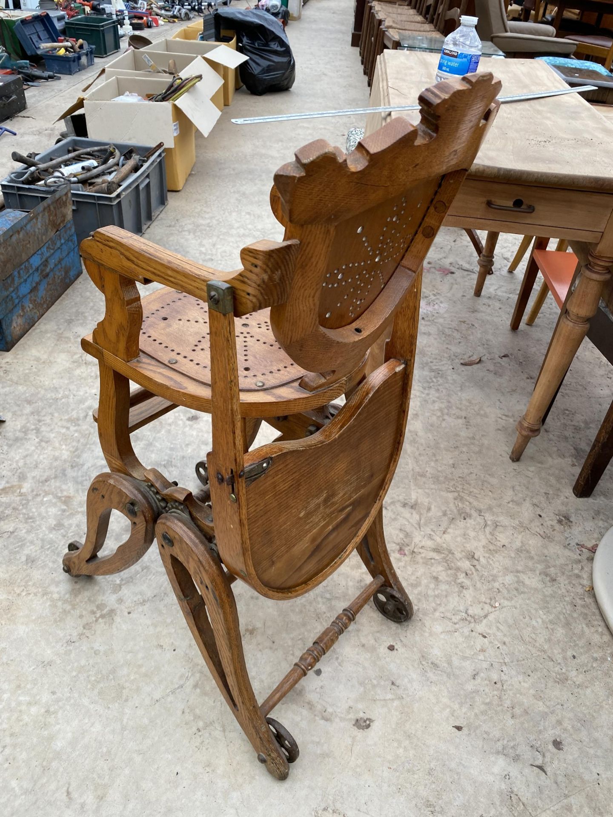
the cardboard box @ column 153, row 116 - width (meters): 0.4
the black plastic bag camera depth (meters): 4.9
est. distance the pile of scrap metal @ column 82, row 169 to the cardboard box @ column 153, row 116 (meters): 0.4
the cardboard box @ column 153, row 116 z distance from camera (meters): 3.2
